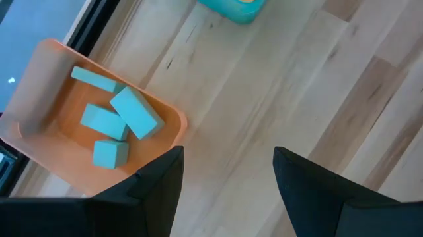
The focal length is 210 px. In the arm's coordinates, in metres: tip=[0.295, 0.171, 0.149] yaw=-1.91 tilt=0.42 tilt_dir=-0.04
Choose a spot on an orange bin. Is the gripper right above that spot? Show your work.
Orange bin: pixel (39, 79)
Spot straight below the gripper: (238, 141)
Gap right in the image ≈ -0.228 m
Gap up in the image ≈ 0.076 m
Image right, in the arm's axes = (cos(yaw), sin(yaw)) = (cos(-1.91), sin(-1.91)) = (-0.333, -0.943)
Image up, in the arm's axes = (-sin(yaw), cos(yaw)) = (0.943, -0.333)
Move = gap right * image right + gap up * image up = -0.228 * (-0.333, -0.943) + 0.076 * (0.943, -0.333) = (0.148, 0.190) m
Target = tip + move = (0.295, 0.171) + (0.148, 0.190) = (0.443, 0.361) m
Length of the move = sqrt(0.148^2 + 0.190^2) = 0.241 m
Lined up (within 0.02 m)? 0.241 >= 0.02, so no
